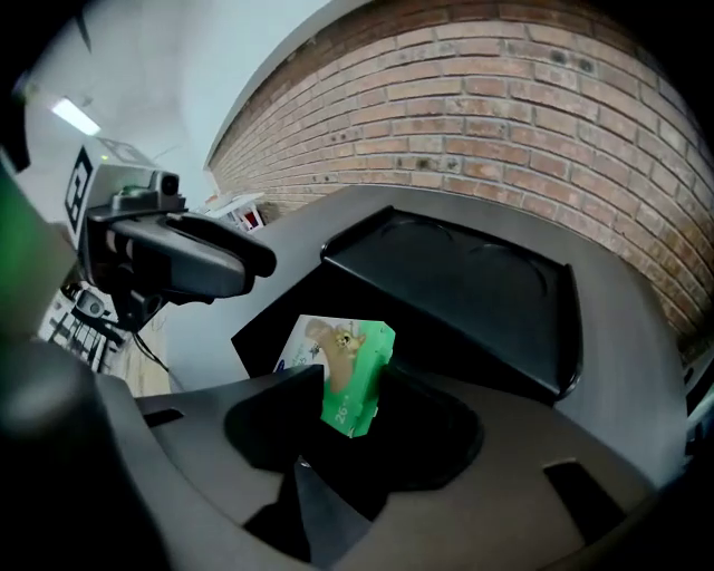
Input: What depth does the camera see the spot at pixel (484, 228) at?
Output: 310 mm.
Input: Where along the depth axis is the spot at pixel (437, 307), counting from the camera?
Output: 120 mm.
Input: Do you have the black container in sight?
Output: Yes.
